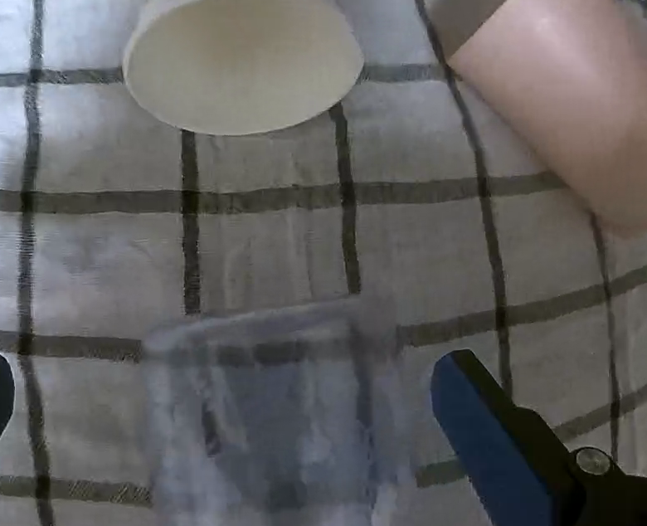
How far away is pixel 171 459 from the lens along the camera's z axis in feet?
0.500

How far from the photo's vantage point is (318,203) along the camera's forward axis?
17.8 centimetres

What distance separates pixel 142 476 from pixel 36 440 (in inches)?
1.47

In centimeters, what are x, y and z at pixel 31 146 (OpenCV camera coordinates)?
(-10.4, -4.1, 15.7)

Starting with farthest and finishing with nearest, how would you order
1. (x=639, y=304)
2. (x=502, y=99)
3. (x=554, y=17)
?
(x=639, y=304) → (x=502, y=99) → (x=554, y=17)

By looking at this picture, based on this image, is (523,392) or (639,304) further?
(639,304)

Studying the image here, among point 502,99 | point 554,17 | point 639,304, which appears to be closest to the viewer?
point 554,17

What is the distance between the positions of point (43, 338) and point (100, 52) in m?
0.110

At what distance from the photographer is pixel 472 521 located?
17.2cm

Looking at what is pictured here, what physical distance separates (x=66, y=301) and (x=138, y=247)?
3.1cm

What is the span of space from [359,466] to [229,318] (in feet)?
0.225

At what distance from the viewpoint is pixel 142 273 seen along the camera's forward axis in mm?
160

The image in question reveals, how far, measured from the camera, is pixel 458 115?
0.199 metres

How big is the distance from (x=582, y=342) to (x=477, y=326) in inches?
2.18

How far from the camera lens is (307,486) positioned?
0.528 ft

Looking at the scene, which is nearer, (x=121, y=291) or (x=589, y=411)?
(x=121, y=291)

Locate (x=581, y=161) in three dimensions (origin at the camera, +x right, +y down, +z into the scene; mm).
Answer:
(101, -35, 175)

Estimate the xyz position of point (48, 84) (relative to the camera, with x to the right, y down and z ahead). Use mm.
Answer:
(-102, -67, 162)

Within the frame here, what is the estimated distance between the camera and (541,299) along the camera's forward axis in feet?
0.635

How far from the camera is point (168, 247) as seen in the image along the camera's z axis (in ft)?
0.536

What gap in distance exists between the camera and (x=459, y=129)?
0.198 meters

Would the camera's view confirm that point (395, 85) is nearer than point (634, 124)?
No
